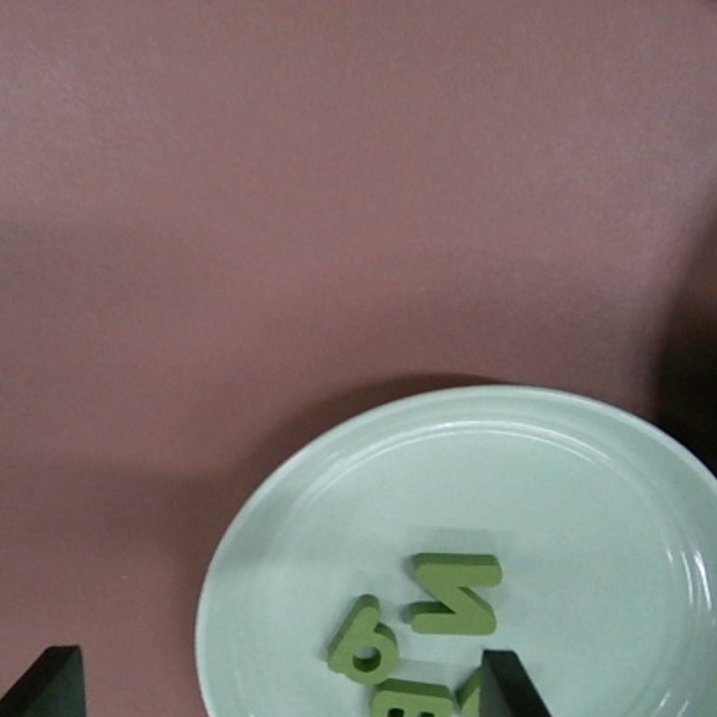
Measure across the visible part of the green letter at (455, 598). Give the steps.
True size ≈ 3.1 cm
Edge pixels: (454, 632), (457, 553)
Apparent size = √((457 − 454)² + (632 − 553)²) = 79 px
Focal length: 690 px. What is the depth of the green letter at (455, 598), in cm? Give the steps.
Distance = focal length × true size ÷ apparent size = 690 × 3.1 ÷ 79 = 27.1 cm
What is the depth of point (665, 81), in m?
0.210
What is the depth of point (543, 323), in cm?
23.2
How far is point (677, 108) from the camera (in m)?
0.212
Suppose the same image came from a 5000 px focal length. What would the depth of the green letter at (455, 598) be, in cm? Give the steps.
Distance = focal length × true size ÷ apparent size = 5000 × 3.1 ÷ 79 = 196.2 cm
